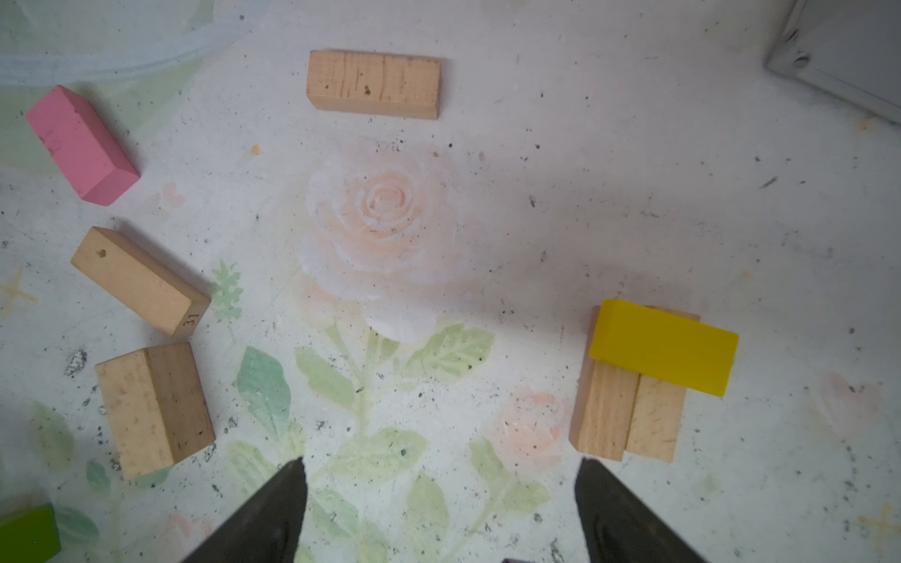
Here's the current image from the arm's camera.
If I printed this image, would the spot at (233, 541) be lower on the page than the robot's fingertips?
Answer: Yep.
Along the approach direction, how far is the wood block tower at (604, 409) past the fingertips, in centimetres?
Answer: Close to 6.3 cm.
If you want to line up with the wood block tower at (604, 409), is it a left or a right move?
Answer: right
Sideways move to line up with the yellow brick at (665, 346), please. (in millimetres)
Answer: 110 mm to the right, roughly.
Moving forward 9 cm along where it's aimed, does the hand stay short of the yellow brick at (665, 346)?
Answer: nope
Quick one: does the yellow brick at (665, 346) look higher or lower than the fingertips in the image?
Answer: In the image, the yellow brick at (665, 346) appears higher than the fingertips.
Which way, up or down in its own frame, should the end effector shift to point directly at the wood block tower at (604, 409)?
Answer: Move the gripper down.
